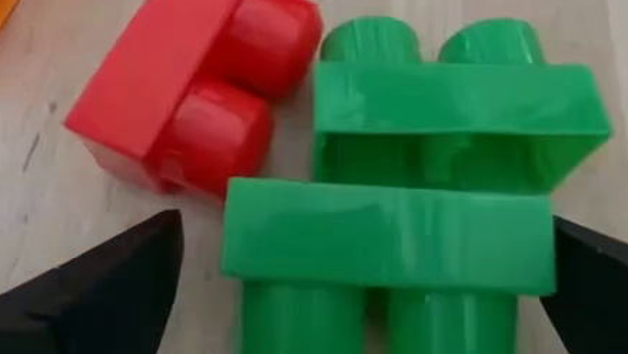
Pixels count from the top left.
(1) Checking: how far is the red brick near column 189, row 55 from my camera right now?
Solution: about 99 mm
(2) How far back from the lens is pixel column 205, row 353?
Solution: about 110 mm
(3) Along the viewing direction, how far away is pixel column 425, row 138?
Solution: about 101 mm
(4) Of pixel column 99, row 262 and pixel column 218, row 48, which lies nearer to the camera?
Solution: pixel column 99, row 262
